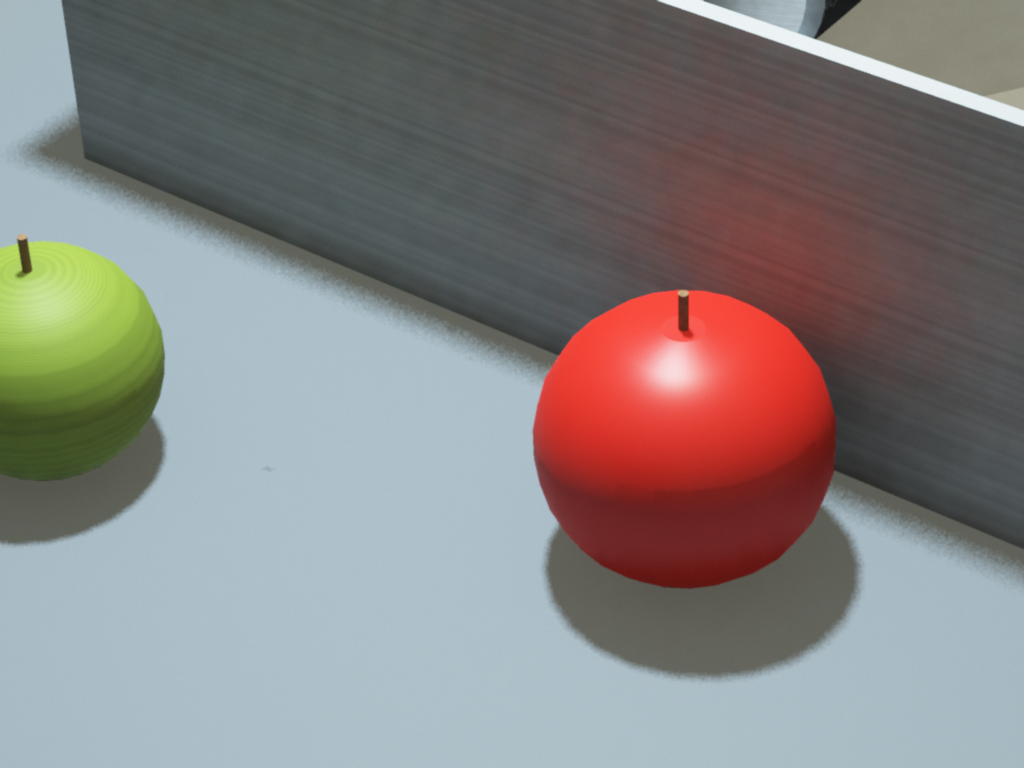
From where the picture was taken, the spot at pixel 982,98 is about 715 mm away.
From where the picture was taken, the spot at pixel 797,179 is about 756 mm away.
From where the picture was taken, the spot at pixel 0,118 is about 943 mm away.
